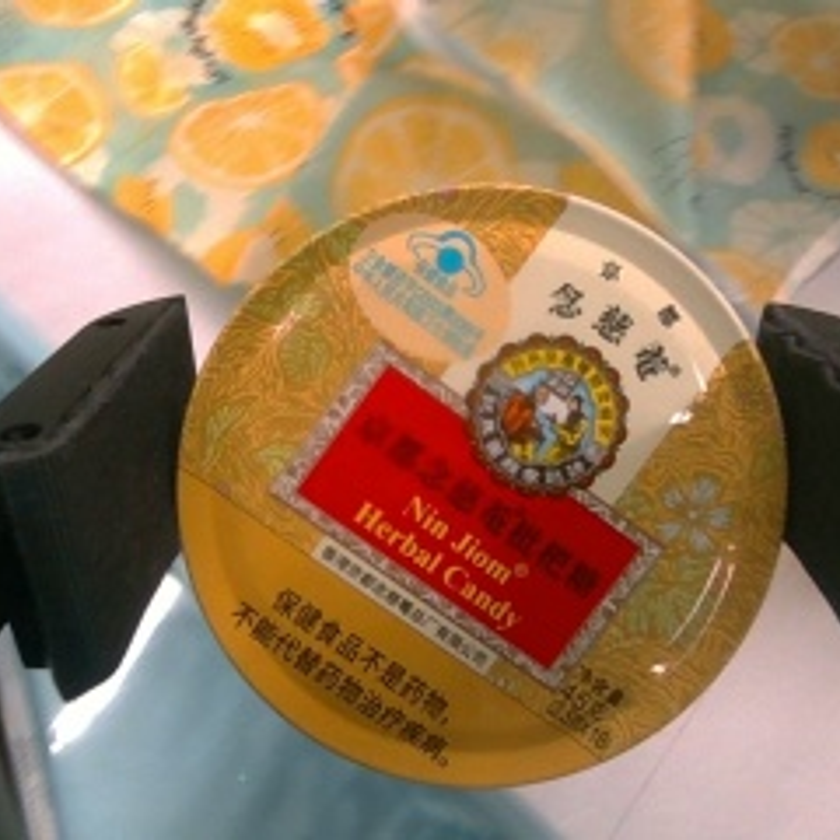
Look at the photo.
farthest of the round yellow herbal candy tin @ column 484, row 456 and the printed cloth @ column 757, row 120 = the printed cloth
